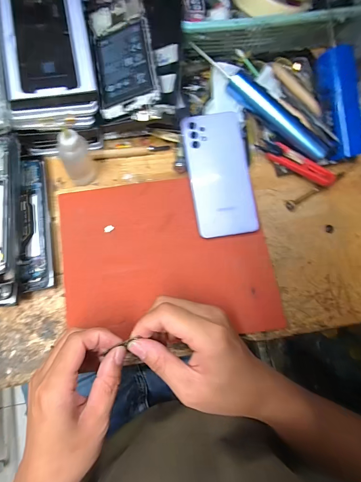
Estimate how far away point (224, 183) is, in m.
0.356
